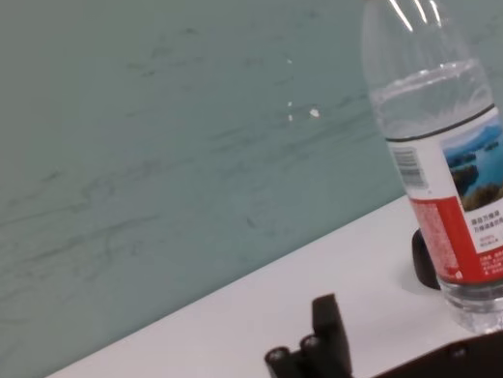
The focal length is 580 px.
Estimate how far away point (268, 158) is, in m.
0.59
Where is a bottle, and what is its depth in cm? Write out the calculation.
Location: (430, 92)
Endpoints: (391, 152), (498, 115)
Size in the image = sqrt((498 - 391)**2 + (152 - 115)**2) = 113 px
Physical size ~ 6.0 cm
Depth = focal length * physical size / size in the image = 580 * 6.0 / 113 = 30.8 cm
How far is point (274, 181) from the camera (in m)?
0.59
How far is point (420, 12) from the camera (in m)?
0.30
